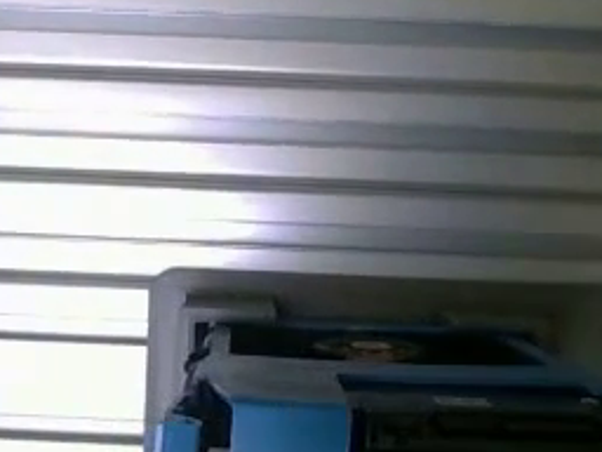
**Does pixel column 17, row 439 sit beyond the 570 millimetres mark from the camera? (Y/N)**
N.

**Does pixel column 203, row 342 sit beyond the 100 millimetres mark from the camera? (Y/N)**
Y.

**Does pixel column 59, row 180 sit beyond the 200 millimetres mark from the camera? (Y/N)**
Y.

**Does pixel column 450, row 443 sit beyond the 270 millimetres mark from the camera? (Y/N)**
N.

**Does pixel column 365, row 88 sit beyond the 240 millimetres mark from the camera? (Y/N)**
Y.

